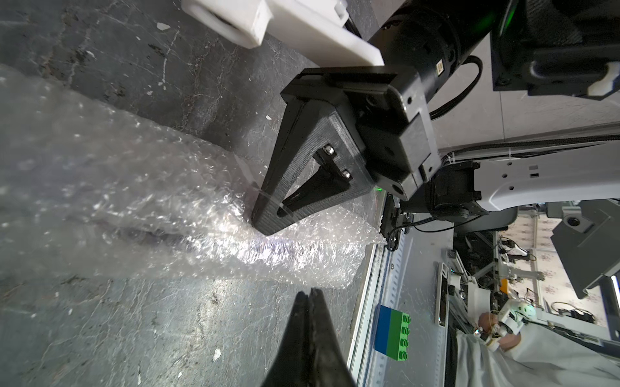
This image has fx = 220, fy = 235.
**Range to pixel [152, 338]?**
14.6 centimeters

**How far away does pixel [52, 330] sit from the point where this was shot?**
11.5 centimeters

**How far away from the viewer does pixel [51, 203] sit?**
8.4 centimeters

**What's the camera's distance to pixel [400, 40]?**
11.9 centimeters

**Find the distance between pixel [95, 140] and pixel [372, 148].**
13.1 centimeters

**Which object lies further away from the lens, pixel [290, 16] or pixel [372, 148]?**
Pixel [372, 148]

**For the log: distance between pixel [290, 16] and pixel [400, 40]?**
7.1 centimeters

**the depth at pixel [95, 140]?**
9.6 centimeters

